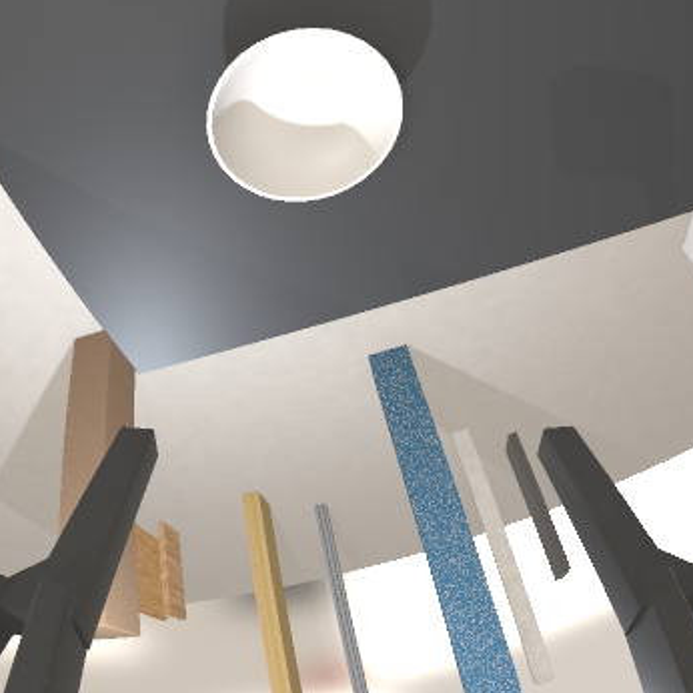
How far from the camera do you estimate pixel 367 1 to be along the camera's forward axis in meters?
0.29

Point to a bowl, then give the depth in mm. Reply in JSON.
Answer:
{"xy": [305, 115], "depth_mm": 340}

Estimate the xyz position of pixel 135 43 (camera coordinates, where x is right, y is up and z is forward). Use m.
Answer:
(-0.123, 0.175, 0.278)

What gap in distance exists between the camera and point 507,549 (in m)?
2.35

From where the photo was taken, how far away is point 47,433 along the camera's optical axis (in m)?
2.06

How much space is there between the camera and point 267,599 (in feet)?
8.09

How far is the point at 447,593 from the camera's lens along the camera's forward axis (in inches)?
60.09

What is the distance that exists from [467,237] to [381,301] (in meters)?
0.10

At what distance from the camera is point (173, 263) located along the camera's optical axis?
0.42 metres

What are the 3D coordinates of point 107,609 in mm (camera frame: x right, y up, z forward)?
(-547, -636, 1149)

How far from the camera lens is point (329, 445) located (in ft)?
8.41

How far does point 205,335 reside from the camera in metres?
0.49
